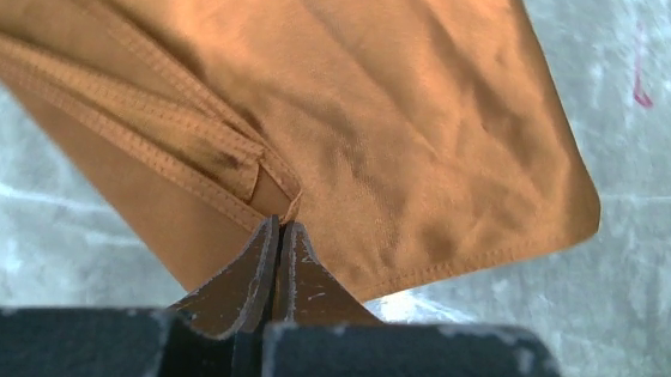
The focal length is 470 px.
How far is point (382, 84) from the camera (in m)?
0.205
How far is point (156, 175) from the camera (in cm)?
19.9
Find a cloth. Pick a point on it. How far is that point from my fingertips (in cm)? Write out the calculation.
Where the fingertips would meet: at (286, 234), depth: about 14.9 cm
Cloth: at (319, 56), depth: about 20.5 cm
Ahead = object depth - fingertip depth = 20.5 - 14.9 = 5.6 cm
Right of the fingertips: about 1.2 cm
Down from the fingertips: about -7.1 cm
Straight-line distance = sqrt(ahead^2 + right^2 + down^2) = sqrt(5.6^2 + 1.2^2 + (-7.1)^2) = 9.1 cm
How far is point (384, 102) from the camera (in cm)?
20.5
